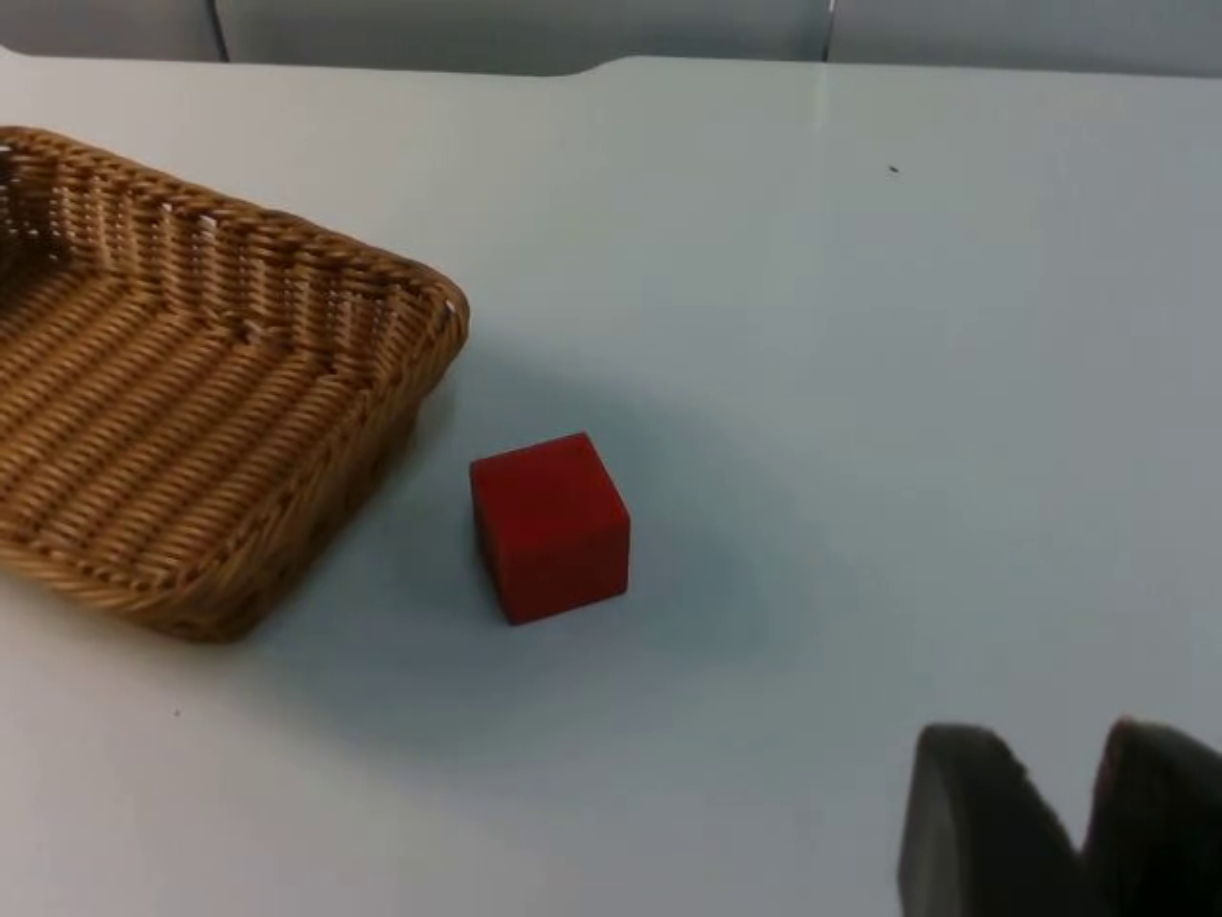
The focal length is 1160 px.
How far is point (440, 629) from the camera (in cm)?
46.1
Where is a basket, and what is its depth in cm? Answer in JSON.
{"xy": [251, 226], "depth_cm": 52.2}
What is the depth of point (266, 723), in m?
0.433
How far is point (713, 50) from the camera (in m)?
0.805
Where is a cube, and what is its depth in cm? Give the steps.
Location: (550, 526)
Edges: (531, 445), (574, 607)
Size in the image = √((574 - 531)² + (607 - 445)²) = 168 px
Physical size ≈ 6.7 cm
Distance = focal length × physical size / size in the image = 1160 × 6.7 / 168 = 46.3 cm
